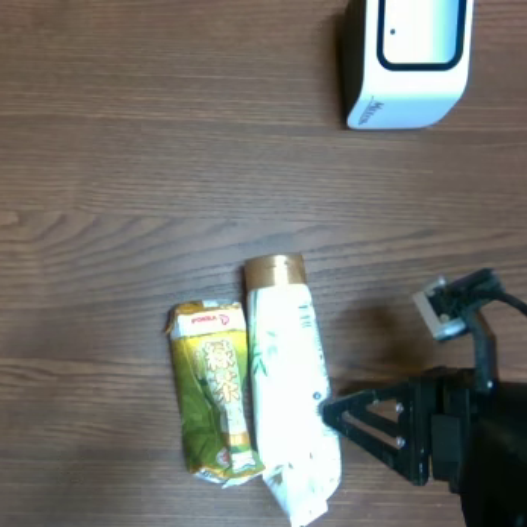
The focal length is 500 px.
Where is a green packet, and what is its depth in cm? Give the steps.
Position in the image: (208, 327)
Endpoints: (203, 300), (227, 484)
Size in the image = √((227 − 203)² + (484 − 300)²) = 186 px
Actual size ≈ 13.5 cm
Distance from the camera = focal length × actual size / size in the image = 500 × 13.5 / 186 = 36.3 cm
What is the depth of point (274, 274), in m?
0.38
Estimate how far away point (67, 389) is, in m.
0.40
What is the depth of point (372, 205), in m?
0.44
